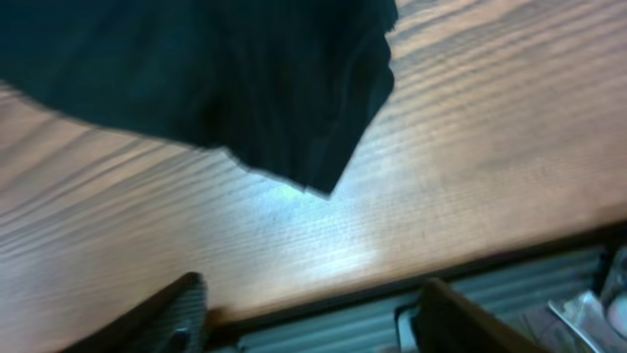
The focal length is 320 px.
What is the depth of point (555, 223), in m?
0.251
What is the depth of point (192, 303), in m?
0.086
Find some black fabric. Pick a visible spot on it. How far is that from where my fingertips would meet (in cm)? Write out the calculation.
Where the fingertips would meet: pixel (311, 290), depth ≈ 9.5 cm
Black fabric: pixel (256, 76), depth ≈ 16.4 cm
Ahead = object depth - fingertip depth = 16.4 - 9.5 = 6.9 cm
Right of the fingertips ≈ -2.9 cm
Down from the fingertips ≈ -8.5 cm
Straight-line distance = √(ahead² + right² + down²) = √(6.9² + (-2.9)² + (-8.5)²) = 11.3 cm
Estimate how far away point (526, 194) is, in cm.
23.2
